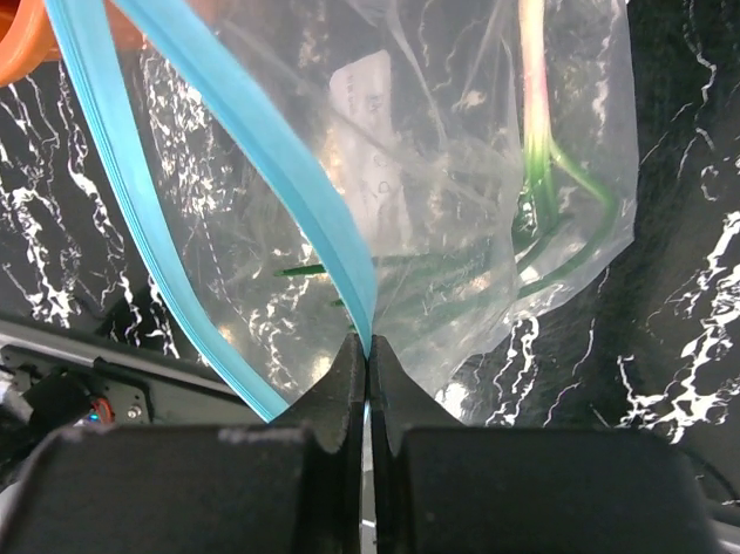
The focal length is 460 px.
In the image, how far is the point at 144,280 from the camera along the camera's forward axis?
0.444 m

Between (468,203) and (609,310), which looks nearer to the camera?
(468,203)

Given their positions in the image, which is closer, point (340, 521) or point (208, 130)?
point (340, 521)

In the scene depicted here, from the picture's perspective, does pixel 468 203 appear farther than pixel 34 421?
No

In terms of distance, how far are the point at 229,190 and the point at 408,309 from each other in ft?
0.572

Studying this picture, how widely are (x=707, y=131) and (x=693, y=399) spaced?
0.667 feet

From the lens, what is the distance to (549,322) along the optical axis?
0.352m

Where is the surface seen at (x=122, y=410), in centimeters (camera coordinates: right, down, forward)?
(-28.9, 15.6, 53.1)

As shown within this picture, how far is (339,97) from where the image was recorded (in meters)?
0.315

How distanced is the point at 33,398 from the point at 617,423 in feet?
1.877

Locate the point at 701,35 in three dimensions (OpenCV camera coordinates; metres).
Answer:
(0.184, -0.134, 0.253)

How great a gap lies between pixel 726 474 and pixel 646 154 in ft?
0.922

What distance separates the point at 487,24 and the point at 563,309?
0.672 feet

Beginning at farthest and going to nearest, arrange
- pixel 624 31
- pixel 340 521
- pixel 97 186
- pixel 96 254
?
pixel 96 254
pixel 97 186
pixel 624 31
pixel 340 521

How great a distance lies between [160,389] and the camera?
50.9cm

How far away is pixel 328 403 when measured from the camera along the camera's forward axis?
0.088 metres

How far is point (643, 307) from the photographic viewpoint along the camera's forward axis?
1.075 ft

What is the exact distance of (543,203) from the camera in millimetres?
307

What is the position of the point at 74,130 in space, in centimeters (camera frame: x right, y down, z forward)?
(-25.1, -12.5, 39.0)

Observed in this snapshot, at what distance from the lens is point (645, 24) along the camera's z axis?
0.258 meters

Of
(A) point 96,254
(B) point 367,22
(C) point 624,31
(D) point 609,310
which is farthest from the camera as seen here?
(A) point 96,254

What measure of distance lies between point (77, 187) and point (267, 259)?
19.9 centimetres

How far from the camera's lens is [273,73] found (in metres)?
0.314
